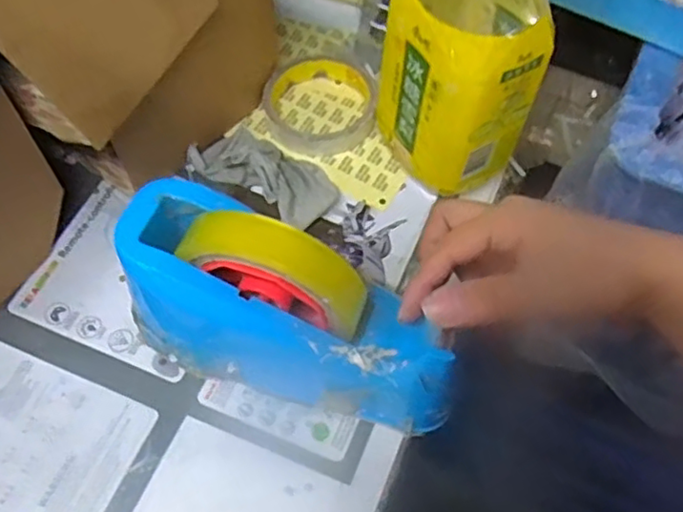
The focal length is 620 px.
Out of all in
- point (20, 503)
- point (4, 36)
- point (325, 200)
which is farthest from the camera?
point (325, 200)

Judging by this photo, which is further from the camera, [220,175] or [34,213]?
[220,175]

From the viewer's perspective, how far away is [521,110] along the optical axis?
0.41m

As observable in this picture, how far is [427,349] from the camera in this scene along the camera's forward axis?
13.49 inches

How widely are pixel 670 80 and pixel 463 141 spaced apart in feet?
0.45

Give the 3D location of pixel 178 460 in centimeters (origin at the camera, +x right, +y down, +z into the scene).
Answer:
(-9.8, 12.3, 37.0)

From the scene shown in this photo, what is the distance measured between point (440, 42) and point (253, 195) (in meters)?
0.18

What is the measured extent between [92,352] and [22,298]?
6.7 cm

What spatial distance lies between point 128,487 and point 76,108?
21.7 cm

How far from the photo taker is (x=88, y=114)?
350mm

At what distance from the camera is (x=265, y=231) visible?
12.03 inches

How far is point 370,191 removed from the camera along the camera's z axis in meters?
0.47

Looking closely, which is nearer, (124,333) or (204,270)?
(204,270)

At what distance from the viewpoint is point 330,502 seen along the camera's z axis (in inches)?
14.07

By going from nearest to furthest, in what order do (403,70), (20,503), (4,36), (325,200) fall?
(4,36)
(20,503)
(403,70)
(325,200)

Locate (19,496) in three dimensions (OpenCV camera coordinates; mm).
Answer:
(-186, 139, 356)

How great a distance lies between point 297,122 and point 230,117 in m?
0.05

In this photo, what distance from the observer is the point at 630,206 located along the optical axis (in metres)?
0.39

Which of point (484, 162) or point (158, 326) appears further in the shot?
point (484, 162)

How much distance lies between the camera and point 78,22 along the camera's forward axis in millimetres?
328

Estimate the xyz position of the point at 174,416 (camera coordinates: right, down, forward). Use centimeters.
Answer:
(-10.4, 9.9, 38.2)

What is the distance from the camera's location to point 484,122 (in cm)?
39.5
